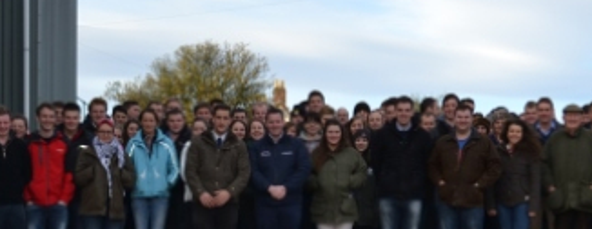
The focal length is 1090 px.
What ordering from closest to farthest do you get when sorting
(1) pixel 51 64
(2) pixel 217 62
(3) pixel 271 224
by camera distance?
(3) pixel 271 224
(1) pixel 51 64
(2) pixel 217 62

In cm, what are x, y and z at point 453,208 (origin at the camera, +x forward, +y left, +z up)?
(1109, -161, -96)

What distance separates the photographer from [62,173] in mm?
10784

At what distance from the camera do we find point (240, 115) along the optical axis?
40.1 ft

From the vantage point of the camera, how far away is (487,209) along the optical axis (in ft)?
36.7

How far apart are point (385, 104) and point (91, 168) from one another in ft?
11.9

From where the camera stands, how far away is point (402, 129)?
11.2 metres

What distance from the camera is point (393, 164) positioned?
11.1 meters

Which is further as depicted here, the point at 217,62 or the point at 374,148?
the point at 217,62

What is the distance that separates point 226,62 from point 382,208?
129ft

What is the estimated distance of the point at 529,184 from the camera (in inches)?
440

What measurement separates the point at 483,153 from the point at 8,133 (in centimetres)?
466

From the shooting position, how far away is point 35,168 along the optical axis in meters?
10.7

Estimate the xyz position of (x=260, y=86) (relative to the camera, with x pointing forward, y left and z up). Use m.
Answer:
(49.33, 1.58, 1.26)

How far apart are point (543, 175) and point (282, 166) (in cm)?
286

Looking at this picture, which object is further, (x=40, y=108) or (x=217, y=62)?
(x=217, y=62)

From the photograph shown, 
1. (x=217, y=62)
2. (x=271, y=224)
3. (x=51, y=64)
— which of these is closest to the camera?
(x=271, y=224)

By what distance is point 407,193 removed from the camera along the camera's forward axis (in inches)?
433

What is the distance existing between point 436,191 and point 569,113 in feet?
5.34

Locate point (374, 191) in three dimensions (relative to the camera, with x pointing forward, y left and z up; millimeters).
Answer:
(11421, -829, -810)

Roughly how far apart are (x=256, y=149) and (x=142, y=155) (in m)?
1.21

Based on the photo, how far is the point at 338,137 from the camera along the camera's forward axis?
11.0m
